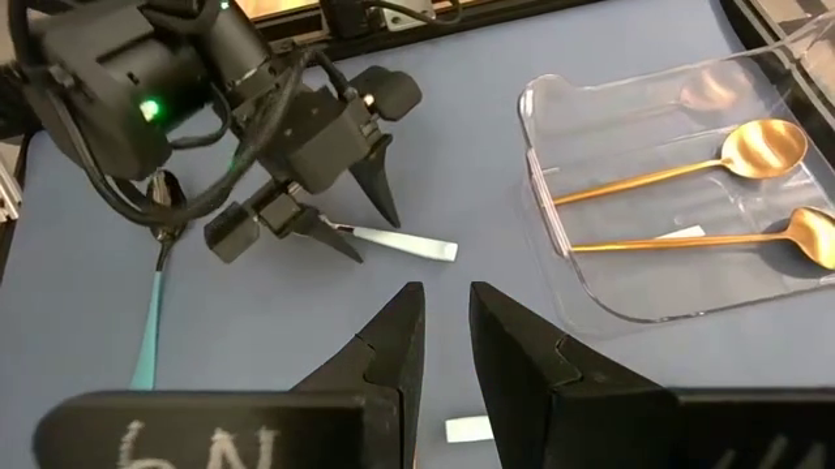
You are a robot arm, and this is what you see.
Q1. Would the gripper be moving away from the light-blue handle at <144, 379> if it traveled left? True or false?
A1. False

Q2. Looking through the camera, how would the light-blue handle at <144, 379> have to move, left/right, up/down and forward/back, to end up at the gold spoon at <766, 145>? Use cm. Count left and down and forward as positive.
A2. -49.3, -18.5, +0.3

